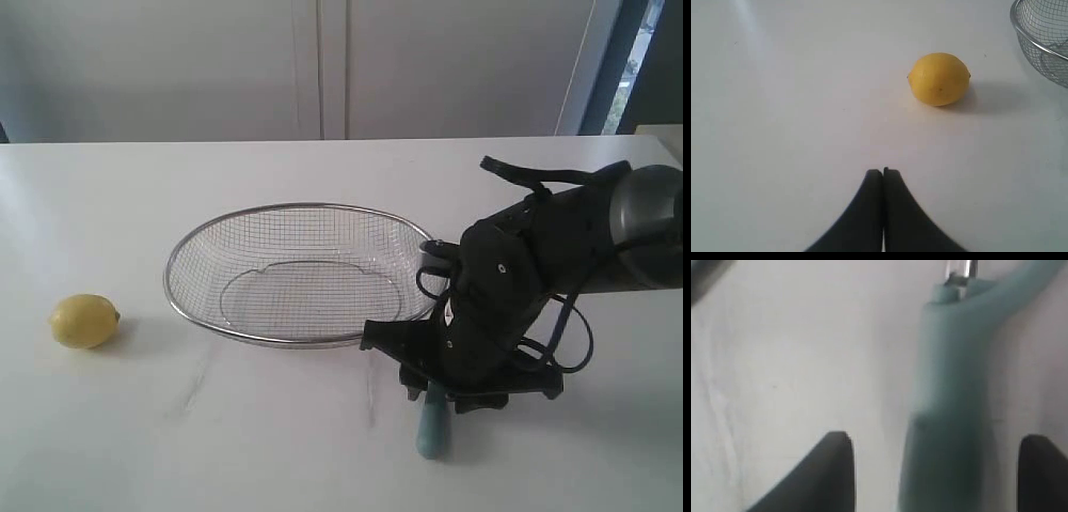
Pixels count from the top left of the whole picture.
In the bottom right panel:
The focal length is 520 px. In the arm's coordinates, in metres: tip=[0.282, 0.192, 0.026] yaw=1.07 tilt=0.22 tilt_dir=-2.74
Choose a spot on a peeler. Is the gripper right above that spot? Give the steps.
Peeler: at (945, 412)
Going straight down, the gripper lands at: (941, 481)
Gap right in the picture ≈ 0.000 m
Gap up in the picture ≈ 0.015 m
Picture right, in the arm's axes = (cos(yaw), sin(yaw)) = (cos(1.07), sin(1.07)) = (0.480, 0.877)
Picture up, in the arm's axes = (-sin(yaw), cos(yaw)) = (-0.877, 0.480)
Move = gap right · picture right + gap up · picture up = 0.000 · (0.480, 0.877) + 0.015 · (-0.877, 0.480) = (-0.013, 0.007) m
New position = tip + move = (0.282, 0.192) + (-0.013, 0.007) = (0.269, 0.199) m
Distance to move = √((-0.013)² + 0.007²) = 0.015 m
Lined up (within 0.02 m)? 0.015 < 0.02, so yes
